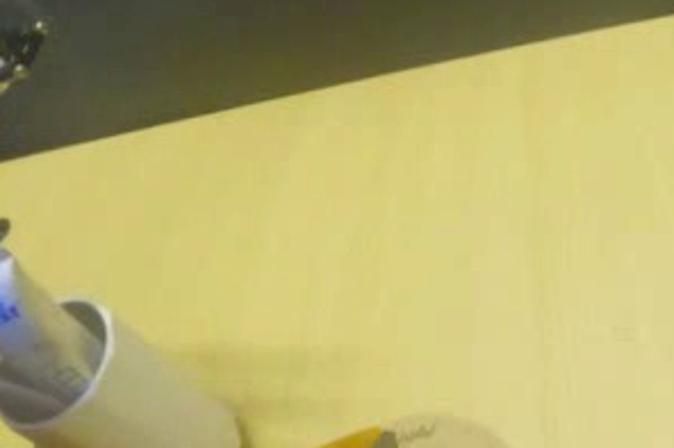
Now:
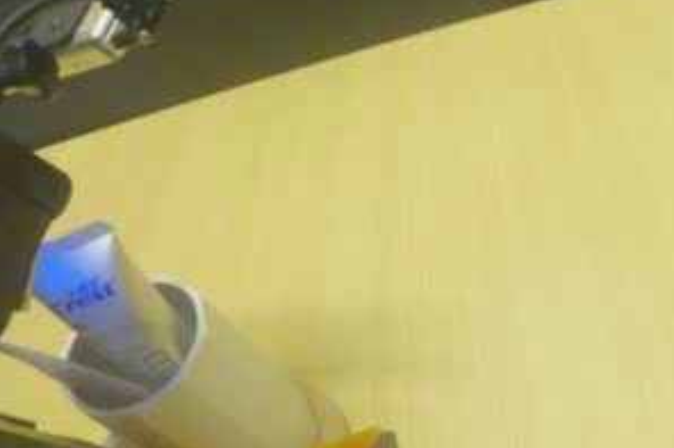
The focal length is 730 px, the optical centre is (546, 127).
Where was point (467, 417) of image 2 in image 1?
[641, 447]
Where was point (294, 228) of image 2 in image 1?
[431, 235]
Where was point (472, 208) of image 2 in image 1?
[630, 224]
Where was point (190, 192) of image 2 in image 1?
[308, 186]
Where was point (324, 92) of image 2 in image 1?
[451, 91]
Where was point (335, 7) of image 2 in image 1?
[466, 4]
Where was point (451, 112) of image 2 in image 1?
[597, 122]
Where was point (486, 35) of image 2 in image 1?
[624, 43]
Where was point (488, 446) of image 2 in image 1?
out of view
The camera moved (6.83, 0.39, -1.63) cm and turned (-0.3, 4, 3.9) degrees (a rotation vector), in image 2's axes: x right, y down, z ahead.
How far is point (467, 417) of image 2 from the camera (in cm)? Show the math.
Same point in image 1: (641, 447)
Lens distortion: too large to triangulate
Estimated depth ≈ 31.2 cm
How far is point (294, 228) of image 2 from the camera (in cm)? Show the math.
Same point in image 1: (431, 235)
Lens distortion: too large to triangulate
Estimated depth ≈ 45.5 cm
